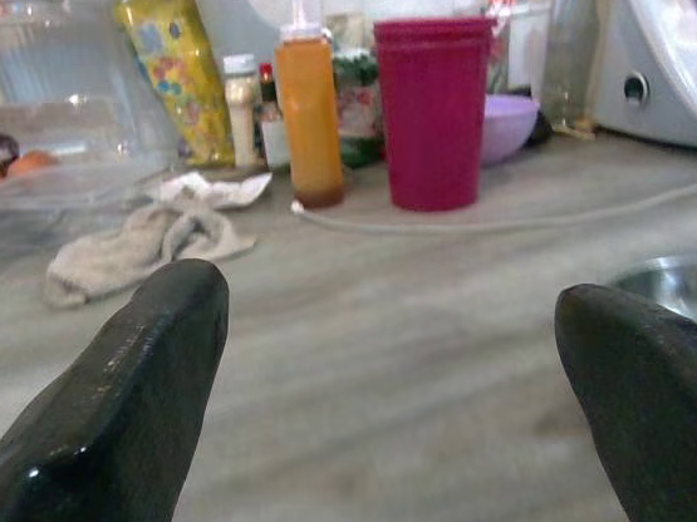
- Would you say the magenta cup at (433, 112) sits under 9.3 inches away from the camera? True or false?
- false
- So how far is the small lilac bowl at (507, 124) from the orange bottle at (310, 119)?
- 8.5 inches
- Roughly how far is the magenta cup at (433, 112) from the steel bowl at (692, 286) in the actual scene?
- 9.1 inches
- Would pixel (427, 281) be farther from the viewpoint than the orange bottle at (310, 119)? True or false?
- false
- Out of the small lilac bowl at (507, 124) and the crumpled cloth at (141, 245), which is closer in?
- the crumpled cloth
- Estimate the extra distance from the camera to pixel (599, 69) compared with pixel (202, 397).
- 22.1 inches
